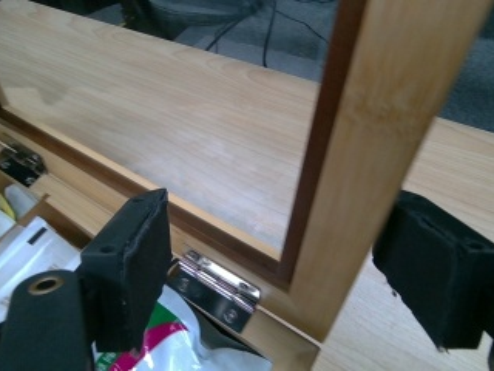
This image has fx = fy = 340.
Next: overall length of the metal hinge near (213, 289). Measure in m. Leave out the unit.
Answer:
0.035
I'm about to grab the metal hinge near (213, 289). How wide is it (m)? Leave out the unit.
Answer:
0.018
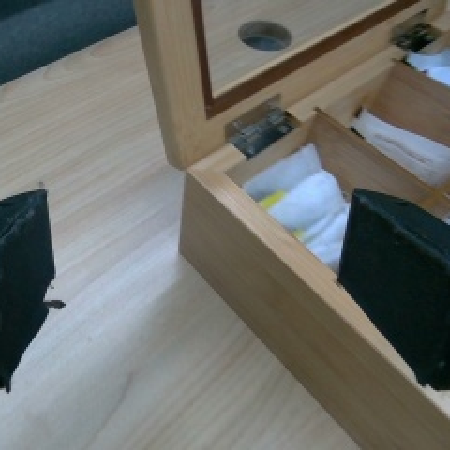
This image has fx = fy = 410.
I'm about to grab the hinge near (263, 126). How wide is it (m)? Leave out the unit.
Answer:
0.018
